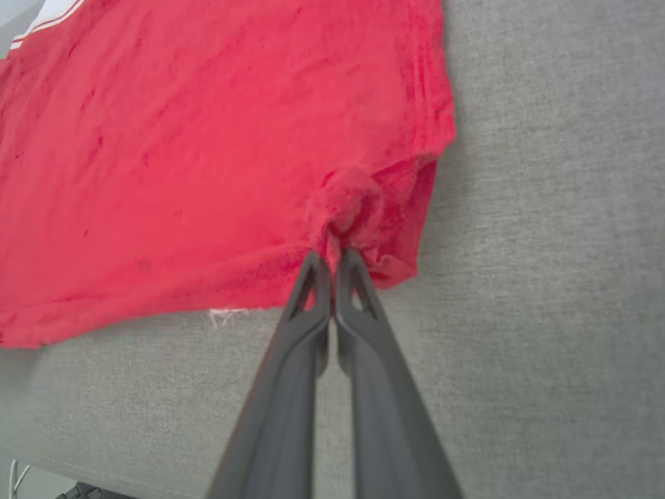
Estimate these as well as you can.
**How far does the spot at pixel <46, 230> sit from the cloth seen at <180, 140>? Give it in centimeters. Round it. Digits only.**
13

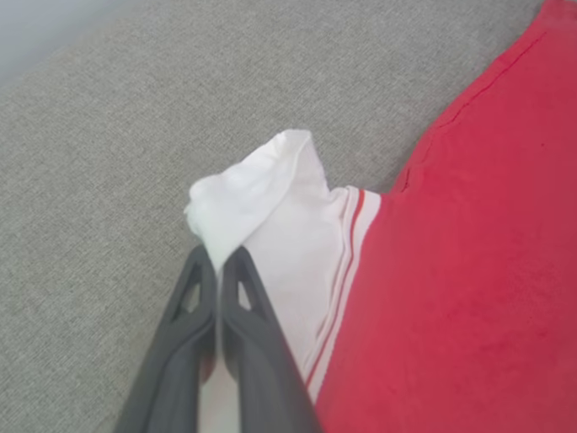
**How far does the spot at pixel <287, 48> sit from the spot at pixel <27, 261>? Give it in centimeters. Round it. Digits only.**
21

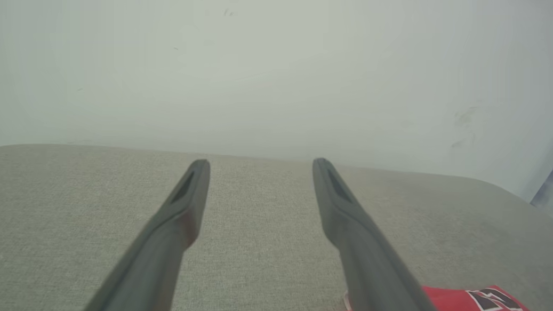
**How far does the spot at pixel <200, 186> sit from the spot at pixel <294, 241>? Give it in centimeters. Round it. Digits only.**
24

